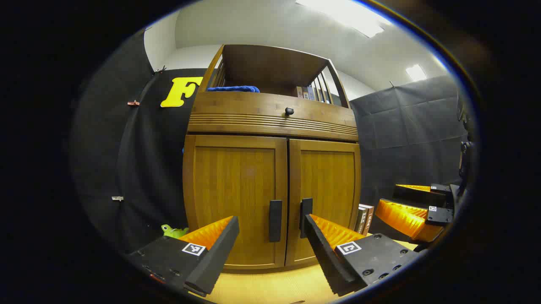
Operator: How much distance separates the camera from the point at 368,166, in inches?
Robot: roughly 38.6 in
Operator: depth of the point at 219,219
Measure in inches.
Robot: roughly 12.2 in
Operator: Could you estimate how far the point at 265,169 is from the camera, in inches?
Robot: roughly 13.9 in
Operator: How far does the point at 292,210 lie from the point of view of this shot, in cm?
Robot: roughly 35.0 cm
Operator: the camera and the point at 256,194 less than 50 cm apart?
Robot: yes
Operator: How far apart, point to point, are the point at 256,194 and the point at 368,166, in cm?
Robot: roughly 113.3 cm
